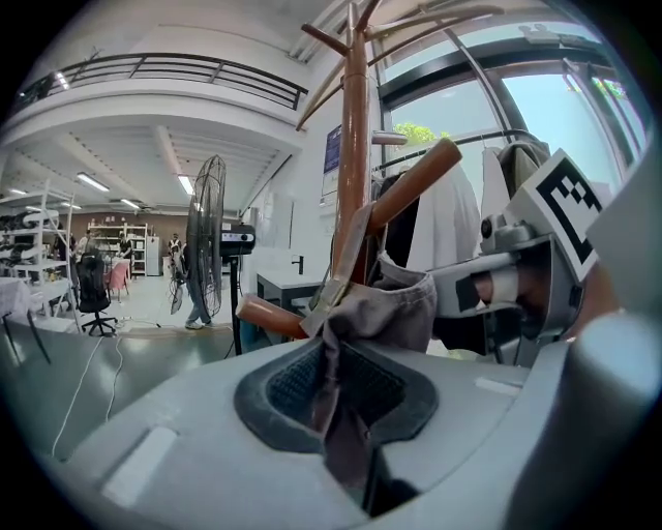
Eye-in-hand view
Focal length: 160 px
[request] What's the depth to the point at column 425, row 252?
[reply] Close to 0.407 m.
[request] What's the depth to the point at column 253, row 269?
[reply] Close to 1.547 m.
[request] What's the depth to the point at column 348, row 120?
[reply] Close to 0.131 m.
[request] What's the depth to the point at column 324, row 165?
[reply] Close to 1.282 m.
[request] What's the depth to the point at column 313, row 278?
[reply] Close to 1.238 m.
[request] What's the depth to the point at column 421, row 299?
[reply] Close to 0.097 m.
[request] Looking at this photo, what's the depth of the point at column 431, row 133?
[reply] About 0.860 m.
